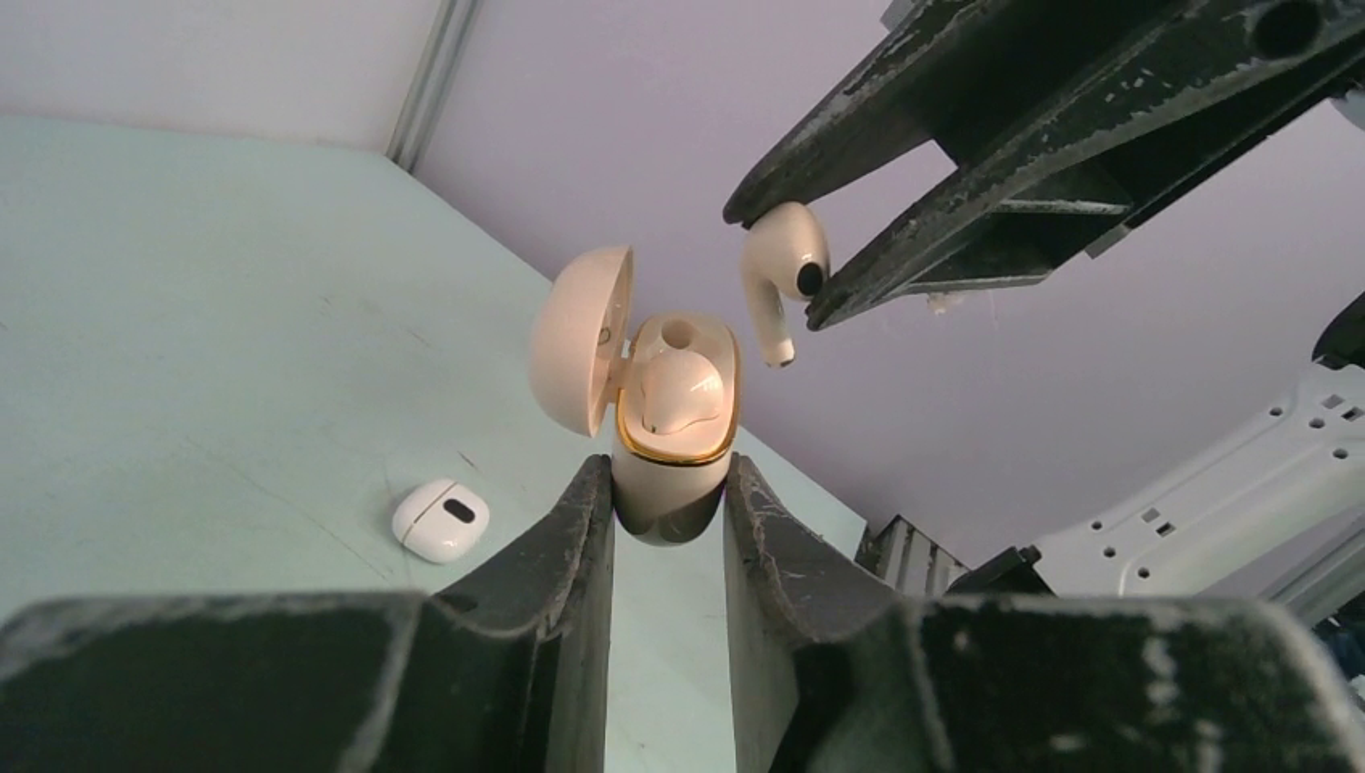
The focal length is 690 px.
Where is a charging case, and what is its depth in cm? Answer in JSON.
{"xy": [589, 366], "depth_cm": 11.6}
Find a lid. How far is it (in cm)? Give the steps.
Location: (585, 313)
Endpoints: (533, 328), (623, 343)
Size in the image = √((623 − 533)² + (343 − 328)²) = 91 px
True size ≈ 1.7 cm
Depth = focal length × true size / size in the image = 690 × 1.7 / 91 = 12.9 cm
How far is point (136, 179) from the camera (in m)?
0.521
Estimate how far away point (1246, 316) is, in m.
0.590
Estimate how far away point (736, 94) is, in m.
0.706
